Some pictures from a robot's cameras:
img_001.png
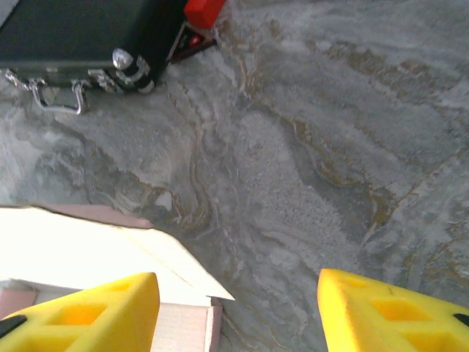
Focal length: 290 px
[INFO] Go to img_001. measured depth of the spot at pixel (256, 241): 24.6 centimetres
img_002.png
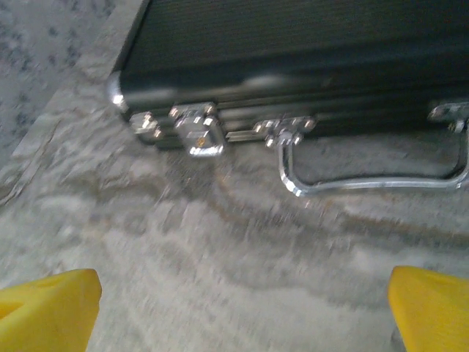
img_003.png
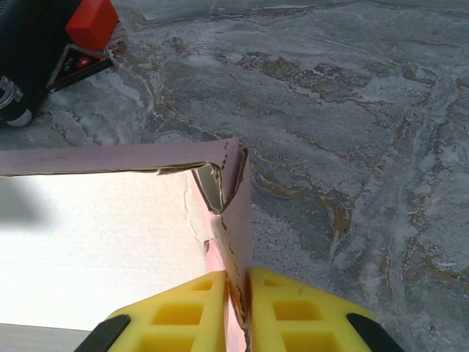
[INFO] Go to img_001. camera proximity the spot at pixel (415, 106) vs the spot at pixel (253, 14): the spot at pixel (415, 106)
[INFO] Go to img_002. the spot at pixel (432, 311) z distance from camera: 7.3 centimetres
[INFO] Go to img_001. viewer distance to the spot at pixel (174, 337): 23.6 centimetres
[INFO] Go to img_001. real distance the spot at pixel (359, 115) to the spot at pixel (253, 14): 20.1 centimetres
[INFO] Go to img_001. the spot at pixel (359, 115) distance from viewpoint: 26.0 centimetres
